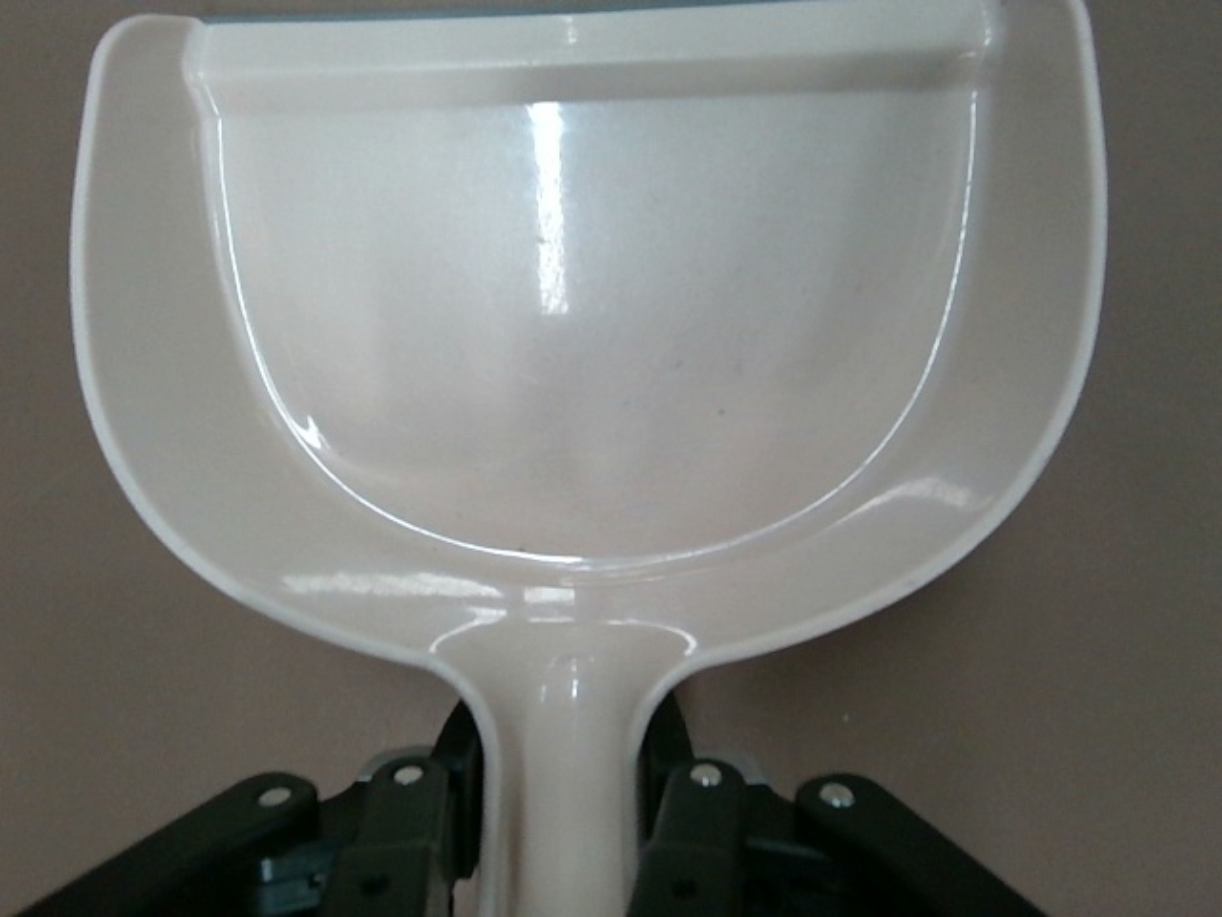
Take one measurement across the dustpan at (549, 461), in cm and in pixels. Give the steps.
Actual size ≈ 19.3 cm
Opposite edges: (115, 473), (1053, 448)
Apparent size = √((1053 − 115)² + (473 − 448)²) = 938 px
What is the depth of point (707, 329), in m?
0.20
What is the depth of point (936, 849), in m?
0.10
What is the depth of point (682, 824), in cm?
10.0
